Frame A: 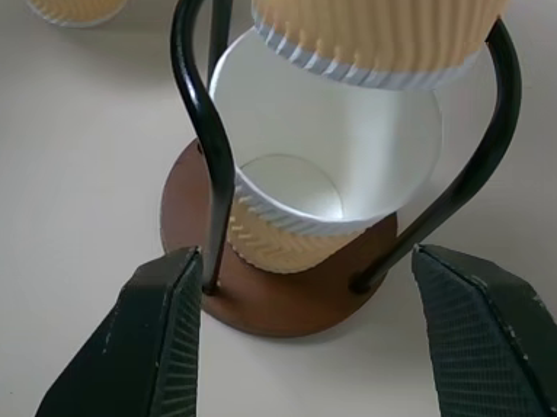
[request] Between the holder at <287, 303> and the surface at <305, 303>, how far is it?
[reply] 0.3 inches
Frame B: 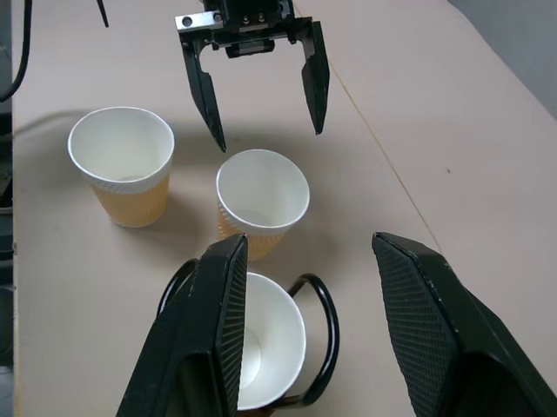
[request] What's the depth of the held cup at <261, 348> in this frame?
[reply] 10.5 inches
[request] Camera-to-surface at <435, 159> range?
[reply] 18.2 inches
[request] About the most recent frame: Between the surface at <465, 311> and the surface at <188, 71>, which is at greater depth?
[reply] the surface at <188, 71>
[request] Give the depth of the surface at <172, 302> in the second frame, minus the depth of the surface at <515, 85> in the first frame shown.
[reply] -3.4 inches
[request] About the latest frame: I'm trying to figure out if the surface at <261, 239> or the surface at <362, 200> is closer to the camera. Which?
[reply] the surface at <261, 239>
